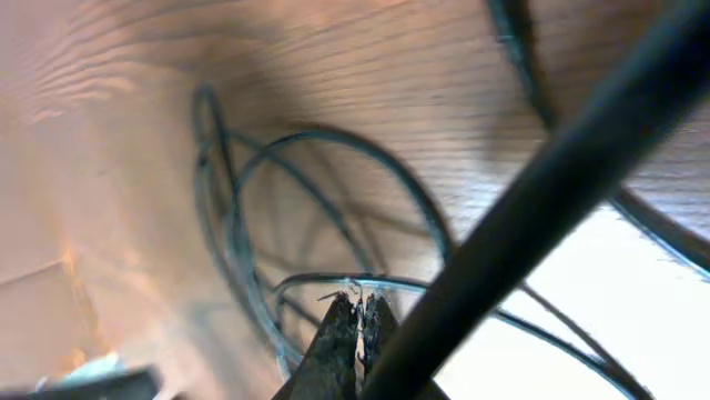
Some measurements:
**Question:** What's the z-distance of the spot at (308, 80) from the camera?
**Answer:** 16.8 centimeters

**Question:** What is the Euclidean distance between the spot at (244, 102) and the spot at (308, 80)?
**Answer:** 5.4 centimeters

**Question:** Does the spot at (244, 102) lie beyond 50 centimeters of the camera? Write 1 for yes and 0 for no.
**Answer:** 0

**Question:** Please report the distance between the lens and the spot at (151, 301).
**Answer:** 43.2 centimeters

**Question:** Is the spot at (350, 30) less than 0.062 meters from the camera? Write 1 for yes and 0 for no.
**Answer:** 0

